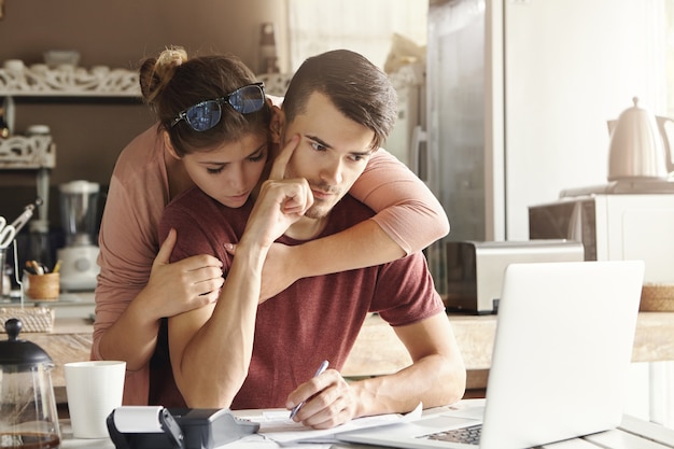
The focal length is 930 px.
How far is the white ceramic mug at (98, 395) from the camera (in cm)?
126.7
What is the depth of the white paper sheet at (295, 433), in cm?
133.3
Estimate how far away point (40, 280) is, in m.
3.049
